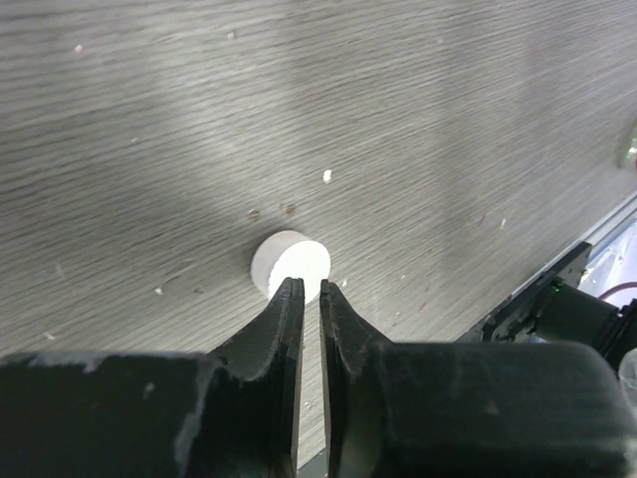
From the camera, how far is the surface at (47, 275)?
a. 11 cm
b. 20 cm
c. 36 cm
d. 6 cm
a. 11 cm
Which is closest to the camera between the surface at (612, 116) and the surface at (562, 117)?
a. the surface at (562, 117)
b. the surface at (612, 116)
a. the surface at (562, 117)
Judging from the image, how far is the surface at (583, 316) from the surface at (538, 33)?
a. 13 cm
b. 27 cm
b. 27 cm
35 cm — is the surface at (247, 280) closer than that to the camera?
a. No
b. Yes
b. Yes
Could you estimate how far the surface at (538, 33) is from the camera?
a. 22 cm
b. 49 cm
a. 22 cm
